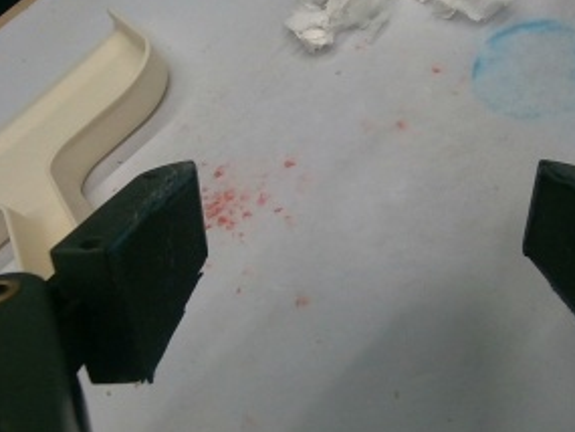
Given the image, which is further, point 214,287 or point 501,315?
point 214,287

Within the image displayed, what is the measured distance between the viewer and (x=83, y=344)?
0.08m

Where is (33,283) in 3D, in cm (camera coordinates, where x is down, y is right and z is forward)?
(1.1, -4.0, 7.4)

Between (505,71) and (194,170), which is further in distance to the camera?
(505,71)

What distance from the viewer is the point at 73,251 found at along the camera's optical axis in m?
0.07

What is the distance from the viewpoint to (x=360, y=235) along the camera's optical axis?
143 mm

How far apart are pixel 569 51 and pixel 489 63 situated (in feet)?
0.09

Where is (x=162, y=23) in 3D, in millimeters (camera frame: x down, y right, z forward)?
(-117, -75, 275)

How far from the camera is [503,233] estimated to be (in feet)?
0.40

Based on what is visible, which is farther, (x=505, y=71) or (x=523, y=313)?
(x=505, y=71)

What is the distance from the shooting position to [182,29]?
0.26m

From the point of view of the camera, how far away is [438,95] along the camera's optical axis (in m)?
0.16

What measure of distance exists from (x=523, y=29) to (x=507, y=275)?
10.2 cm

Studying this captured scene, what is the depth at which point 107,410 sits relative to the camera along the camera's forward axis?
15.1 cm

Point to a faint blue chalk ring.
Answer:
[543,69]

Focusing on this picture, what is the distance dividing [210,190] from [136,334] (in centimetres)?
10.9

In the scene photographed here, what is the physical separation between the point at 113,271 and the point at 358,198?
0.310 ft

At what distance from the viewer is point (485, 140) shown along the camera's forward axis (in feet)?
0.46
